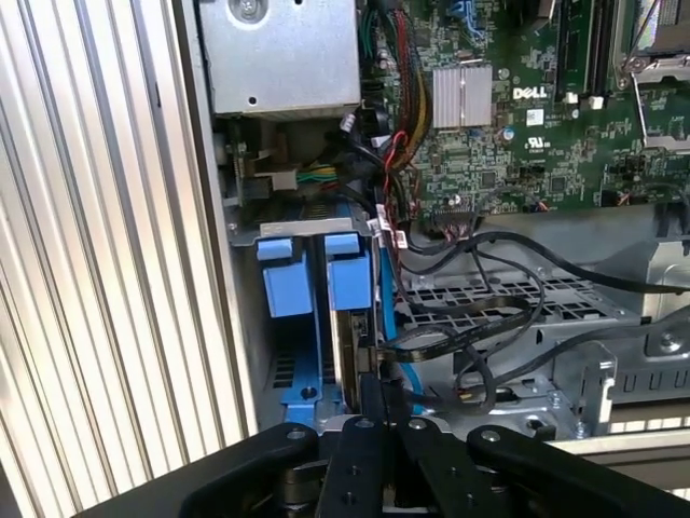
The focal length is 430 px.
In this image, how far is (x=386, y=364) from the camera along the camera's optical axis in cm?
22.9

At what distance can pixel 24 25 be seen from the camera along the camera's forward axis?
304mm

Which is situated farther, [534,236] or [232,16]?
[534,236]

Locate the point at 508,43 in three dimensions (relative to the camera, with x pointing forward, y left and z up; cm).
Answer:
(31.1, -12.1, 16.2)

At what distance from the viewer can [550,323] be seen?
293 millimetres

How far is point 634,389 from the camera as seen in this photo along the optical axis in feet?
1.01

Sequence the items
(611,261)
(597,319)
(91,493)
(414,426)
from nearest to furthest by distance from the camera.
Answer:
(414,426) < (597,319) < (611,261) < (91,493)

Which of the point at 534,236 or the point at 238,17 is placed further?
the point at 534,236

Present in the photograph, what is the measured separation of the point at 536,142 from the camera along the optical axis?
0.33 metres

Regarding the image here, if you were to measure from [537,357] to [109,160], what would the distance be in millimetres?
351

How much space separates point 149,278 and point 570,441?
1.086 feet

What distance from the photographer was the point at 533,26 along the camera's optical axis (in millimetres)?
269

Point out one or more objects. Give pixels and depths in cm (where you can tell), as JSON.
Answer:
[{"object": "perforated cage", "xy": [562, 297], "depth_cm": 33.2}, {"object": "disk wire", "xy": [431, 342]}]

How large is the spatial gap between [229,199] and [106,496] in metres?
0.38

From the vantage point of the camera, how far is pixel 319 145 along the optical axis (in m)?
0.32

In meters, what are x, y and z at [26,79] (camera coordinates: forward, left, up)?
(0.314, 0.236, 0.138)

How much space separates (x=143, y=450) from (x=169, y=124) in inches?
11.96

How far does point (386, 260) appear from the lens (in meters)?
0.29
